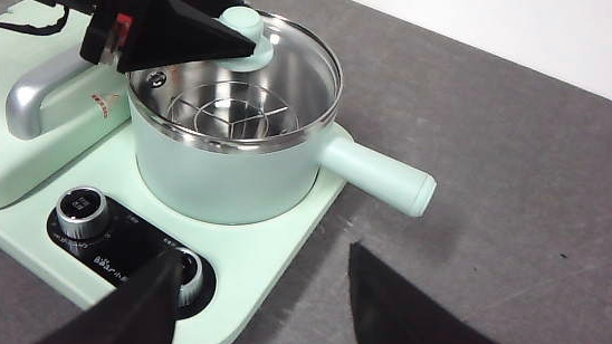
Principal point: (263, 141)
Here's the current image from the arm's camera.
Estimate the position of the knob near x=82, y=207 with respect to the gripper's fingertips: three numbers x, y, z in inches, camera axes x forward, y left, z up.
[8.8, 5.0, -0.6]

Output the position of the lid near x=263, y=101 minus the position of the fingertips, along camera axes x forward, y left, z up, in inches.
[10.8, 0.1, 2.4]

